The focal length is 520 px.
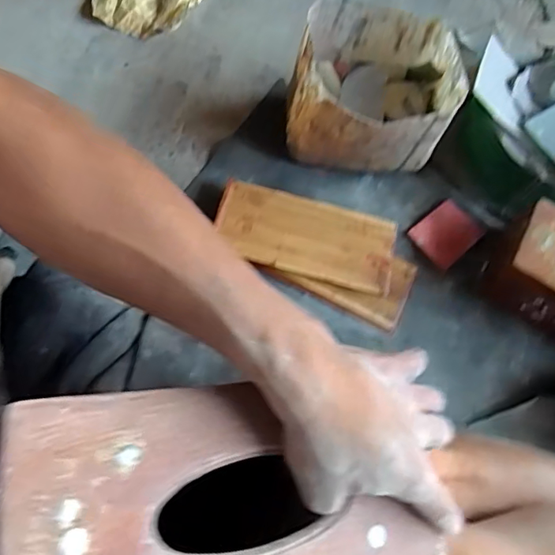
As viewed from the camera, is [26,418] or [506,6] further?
[506,6]

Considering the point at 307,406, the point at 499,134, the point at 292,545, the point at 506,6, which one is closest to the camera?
the point at 307,406

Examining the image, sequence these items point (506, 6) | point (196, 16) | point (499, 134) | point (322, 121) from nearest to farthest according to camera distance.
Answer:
point (322, 121) < point (499, 134) < point (196, 16) < point (506, 6)

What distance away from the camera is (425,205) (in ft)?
2.617

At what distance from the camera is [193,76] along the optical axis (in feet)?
2.738

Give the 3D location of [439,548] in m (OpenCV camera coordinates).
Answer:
(0.099, 0.164, 0.365)

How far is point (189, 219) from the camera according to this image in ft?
0.906

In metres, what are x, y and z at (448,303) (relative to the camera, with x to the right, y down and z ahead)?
(0.230, 0.028, 0.750)

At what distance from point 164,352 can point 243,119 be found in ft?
1.786

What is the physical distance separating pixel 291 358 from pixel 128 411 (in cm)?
8.6

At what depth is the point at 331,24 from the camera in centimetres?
73.9

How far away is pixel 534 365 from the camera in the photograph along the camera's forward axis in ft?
2.419

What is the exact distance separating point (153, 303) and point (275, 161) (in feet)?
1.820

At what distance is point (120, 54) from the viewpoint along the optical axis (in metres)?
0.866

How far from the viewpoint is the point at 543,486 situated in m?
0.533

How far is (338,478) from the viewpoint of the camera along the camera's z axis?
29.5 centimetres

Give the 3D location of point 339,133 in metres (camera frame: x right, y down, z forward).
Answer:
(0.082, -0.201, 0.698)

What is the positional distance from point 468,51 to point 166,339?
67.8cm

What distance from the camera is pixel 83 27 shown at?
0.882 meters

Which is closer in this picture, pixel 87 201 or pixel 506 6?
pixel 87 201

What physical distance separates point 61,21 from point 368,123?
64.5 cm

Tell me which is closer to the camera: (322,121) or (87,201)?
(87,201)

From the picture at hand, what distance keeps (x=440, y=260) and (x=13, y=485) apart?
64.4 cm
